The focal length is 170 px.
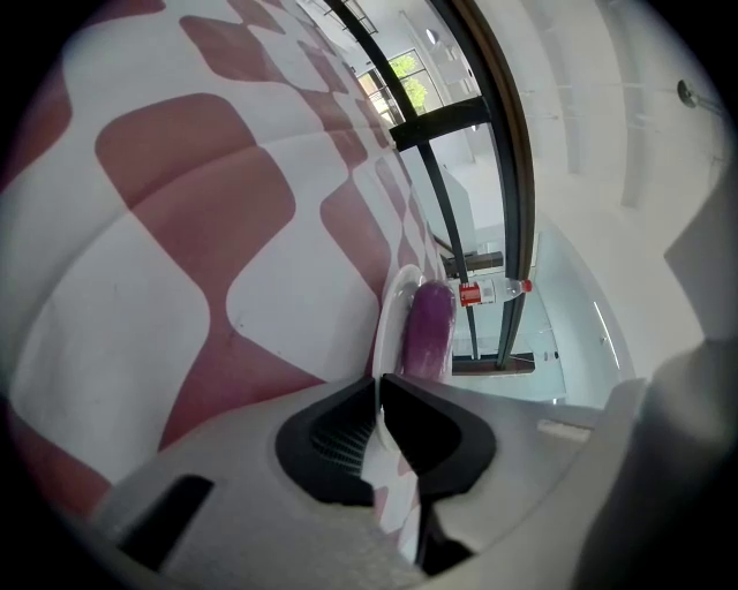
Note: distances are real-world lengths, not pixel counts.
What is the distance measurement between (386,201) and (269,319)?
184 millimetres

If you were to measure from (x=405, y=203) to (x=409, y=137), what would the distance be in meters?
0.230

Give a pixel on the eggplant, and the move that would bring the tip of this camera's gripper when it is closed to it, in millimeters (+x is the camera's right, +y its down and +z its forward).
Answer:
(429, 328), offset (41, -22, 37)

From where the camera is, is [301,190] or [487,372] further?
[487,372]

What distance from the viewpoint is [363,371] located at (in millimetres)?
113

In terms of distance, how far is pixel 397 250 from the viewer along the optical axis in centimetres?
19.2

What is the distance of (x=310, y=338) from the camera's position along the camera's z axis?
0.079 meters

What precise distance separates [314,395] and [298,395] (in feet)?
0.038

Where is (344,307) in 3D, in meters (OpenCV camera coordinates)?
(-0.018, 0.009, 0.104)

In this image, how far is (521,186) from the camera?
31.8 cm

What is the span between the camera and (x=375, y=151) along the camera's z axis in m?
0.187

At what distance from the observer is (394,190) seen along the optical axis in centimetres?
22.2

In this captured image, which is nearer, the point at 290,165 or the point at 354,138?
the point at 290,165

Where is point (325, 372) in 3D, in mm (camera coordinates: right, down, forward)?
(-25, 41, 84)

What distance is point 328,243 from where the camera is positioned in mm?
99

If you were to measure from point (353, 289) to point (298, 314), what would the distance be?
0.047 meters

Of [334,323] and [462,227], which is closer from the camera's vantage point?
[334,323]

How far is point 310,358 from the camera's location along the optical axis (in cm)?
7.7
